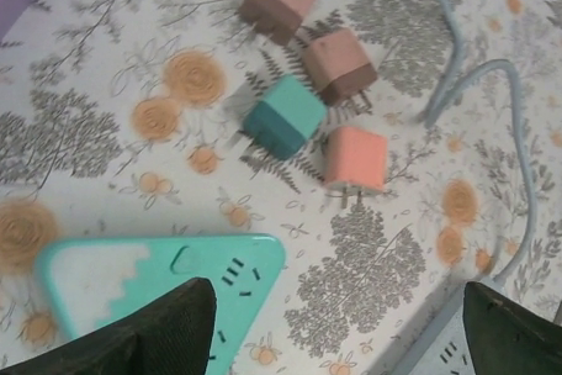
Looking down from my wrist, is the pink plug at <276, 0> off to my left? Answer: yep
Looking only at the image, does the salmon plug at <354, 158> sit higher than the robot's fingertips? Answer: yep
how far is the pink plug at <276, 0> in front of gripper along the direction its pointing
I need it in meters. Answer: around 0.260 m
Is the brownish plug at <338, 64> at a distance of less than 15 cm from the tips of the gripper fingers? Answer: nope
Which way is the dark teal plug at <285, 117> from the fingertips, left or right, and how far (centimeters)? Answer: 3.6 cm left
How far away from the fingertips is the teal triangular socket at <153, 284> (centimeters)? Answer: around 14.6 cm
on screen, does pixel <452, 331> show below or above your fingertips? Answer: below
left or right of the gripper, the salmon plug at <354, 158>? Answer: right
